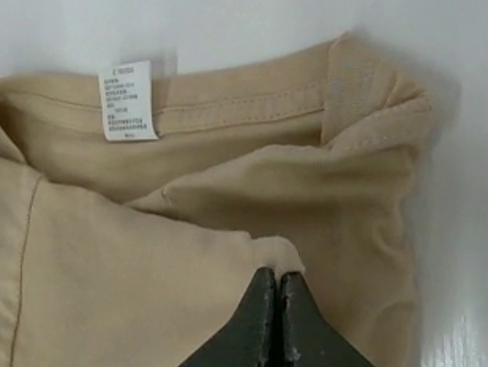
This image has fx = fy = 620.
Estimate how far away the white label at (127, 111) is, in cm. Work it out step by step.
Real size ≈ 3.3 cm
Edge pixels: (123, 64), (131, 141)
Apparent size = sqrt((131 - 123)^2 + (141 - 64)^2) = 77 px
Depth = focal length * real size / apparent size = 620 * 3.3 / 77 = 26.6 cm
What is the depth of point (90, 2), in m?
0.289
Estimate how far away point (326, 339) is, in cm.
10.1
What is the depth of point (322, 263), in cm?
20.5
